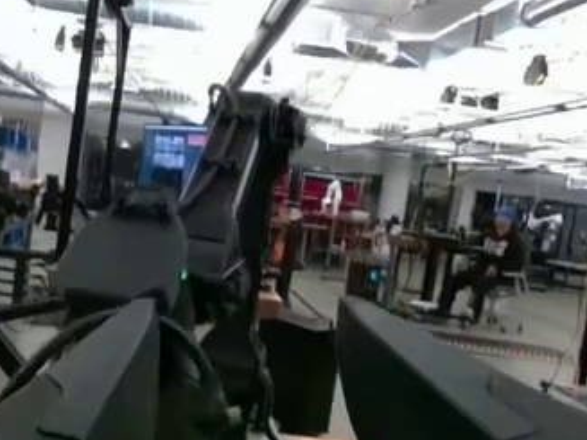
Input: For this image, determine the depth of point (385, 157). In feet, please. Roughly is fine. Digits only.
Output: 19
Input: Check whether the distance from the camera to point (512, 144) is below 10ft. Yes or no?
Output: No.
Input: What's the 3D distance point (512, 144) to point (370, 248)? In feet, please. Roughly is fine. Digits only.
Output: 5
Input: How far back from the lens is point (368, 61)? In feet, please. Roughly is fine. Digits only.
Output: 18
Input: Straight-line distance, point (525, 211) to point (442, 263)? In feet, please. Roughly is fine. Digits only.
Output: 3
